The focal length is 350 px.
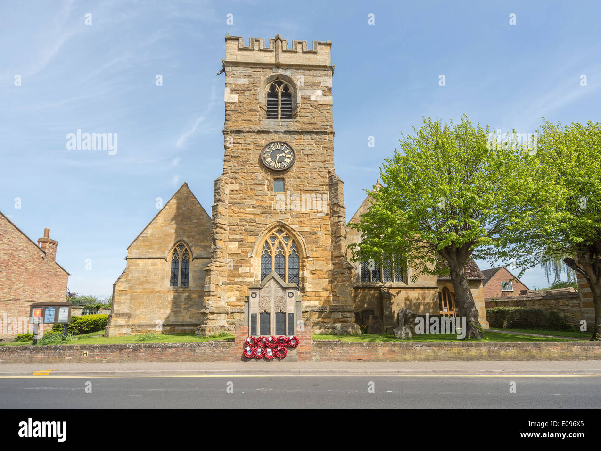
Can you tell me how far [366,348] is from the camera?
13.0m

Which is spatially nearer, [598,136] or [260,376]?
[260,376]

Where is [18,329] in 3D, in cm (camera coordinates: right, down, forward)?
(-2066, 758, 2543)

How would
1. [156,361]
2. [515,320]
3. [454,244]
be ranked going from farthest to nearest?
[515,320], [454,244], [156,361]

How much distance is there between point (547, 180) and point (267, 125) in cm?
1566

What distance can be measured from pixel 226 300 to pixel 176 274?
6.09 metres

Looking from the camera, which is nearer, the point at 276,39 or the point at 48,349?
the point at 48,349

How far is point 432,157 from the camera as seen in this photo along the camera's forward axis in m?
17.9

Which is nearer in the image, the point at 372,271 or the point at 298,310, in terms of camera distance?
the point at 298,310

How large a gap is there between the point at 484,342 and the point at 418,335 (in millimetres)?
7385

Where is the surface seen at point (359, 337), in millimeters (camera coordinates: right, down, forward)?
(2992, 5690, 17604)

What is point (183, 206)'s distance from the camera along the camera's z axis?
24.6m

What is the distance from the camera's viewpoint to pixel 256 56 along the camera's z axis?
23.1 metres

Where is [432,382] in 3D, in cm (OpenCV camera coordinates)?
(367, 435, 962)

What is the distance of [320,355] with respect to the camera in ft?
43.0

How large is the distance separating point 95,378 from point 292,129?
1666 cm

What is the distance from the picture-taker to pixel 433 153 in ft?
59.2

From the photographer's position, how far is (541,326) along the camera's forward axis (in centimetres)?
2561

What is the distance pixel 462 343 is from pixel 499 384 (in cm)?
369

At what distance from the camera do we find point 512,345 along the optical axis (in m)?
12.8

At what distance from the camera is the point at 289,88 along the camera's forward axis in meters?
23.3

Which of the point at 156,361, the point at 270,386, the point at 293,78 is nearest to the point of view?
the point at 270,386

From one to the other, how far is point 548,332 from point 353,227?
14.8 meters
